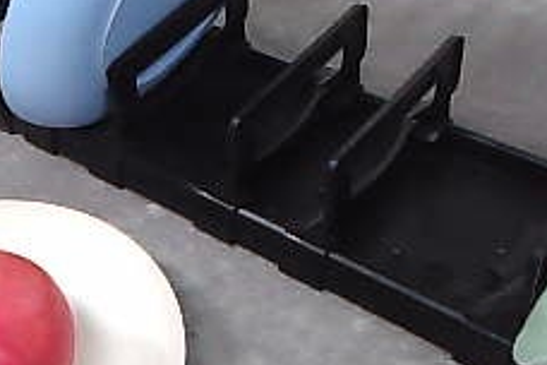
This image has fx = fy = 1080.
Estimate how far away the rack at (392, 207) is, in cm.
49.8
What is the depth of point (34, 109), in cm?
52.9
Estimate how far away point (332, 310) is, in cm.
49.7
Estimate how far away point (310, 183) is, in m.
0.539
